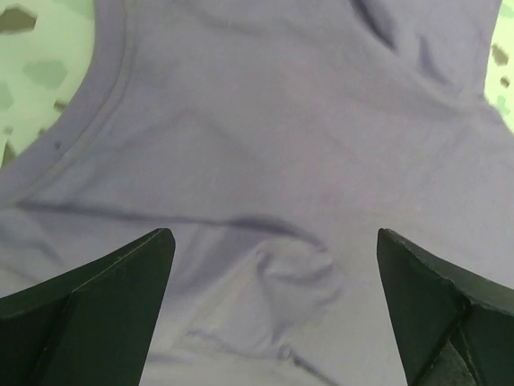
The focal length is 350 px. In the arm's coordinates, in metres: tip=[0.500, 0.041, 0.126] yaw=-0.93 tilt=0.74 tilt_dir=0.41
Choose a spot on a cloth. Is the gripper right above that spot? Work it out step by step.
Cloth: at (270, 109)
Where the gripper would land: (248, 192)
Gap right in the image ≈ 0.016 m
Gap up in the image ≈ 0.060 m
Image right, in the arm's axes = (cos(yaw), sin(yaw)) = (cos(-0.93), sin(-0.93)) = (0.598, -0.802)
Image up, in the arm's axes = (-sin(yaw), cos(yaw)) = (0.802, 0.598)
Move = gap right × image right + gap up × image up = 0.016 × (0.598, -0.802) + 0.060 × (0.802, 0.598) = (0.058, 0.023) m
Goal = tip + move = (0.500, 0.041) + (0.058, 0.023) = (0.558, 0.064) m
Length of the move = √(0.058² + 0.023²) = 0.062 m
Lined up (within 0.02 m)? 0.062 ≥ 0.02, so no
